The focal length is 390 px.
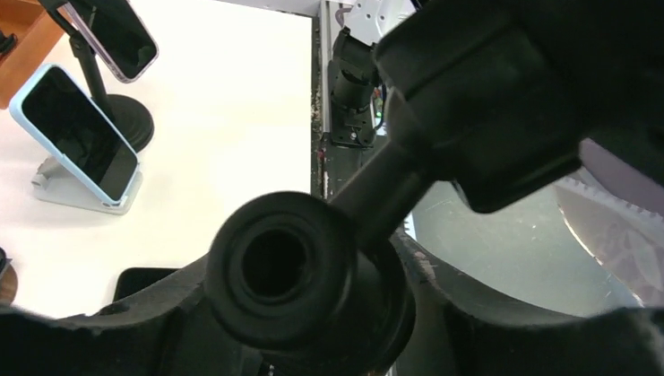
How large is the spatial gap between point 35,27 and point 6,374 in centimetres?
68.2

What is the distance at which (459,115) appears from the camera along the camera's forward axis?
6.2 centimetres

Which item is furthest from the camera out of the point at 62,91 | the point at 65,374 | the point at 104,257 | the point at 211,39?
the point at 211,39

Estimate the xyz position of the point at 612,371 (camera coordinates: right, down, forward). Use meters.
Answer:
(0.028, 0.018, 0.039)

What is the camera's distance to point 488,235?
0.571 metres

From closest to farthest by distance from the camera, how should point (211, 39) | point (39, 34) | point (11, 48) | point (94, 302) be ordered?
1. point (94, 302)
2. point (11, 48)
3. point (39, 34)
4. point (211, 39)

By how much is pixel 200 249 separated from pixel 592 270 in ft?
1.837

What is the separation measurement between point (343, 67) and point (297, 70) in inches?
5.43

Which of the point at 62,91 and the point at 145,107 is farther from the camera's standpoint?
the point at 145,107

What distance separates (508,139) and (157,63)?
666 millimetres

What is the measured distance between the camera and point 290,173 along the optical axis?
555 millimetres

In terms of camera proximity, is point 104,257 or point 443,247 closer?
point 104,257

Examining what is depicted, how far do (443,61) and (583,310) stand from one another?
23.82 inches

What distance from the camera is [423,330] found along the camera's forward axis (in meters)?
0.093

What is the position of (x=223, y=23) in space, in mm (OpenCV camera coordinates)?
(-202, -305, 710)

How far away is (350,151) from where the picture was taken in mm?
604

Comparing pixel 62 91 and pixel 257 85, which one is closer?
pixel 62 91

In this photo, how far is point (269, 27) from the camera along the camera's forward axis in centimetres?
73.4

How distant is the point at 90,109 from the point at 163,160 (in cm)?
12.7

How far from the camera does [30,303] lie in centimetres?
38.8

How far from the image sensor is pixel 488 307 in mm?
73

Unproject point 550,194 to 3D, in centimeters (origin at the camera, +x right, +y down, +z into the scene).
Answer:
(36.4, 1.0, 65.0)

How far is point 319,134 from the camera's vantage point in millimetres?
612
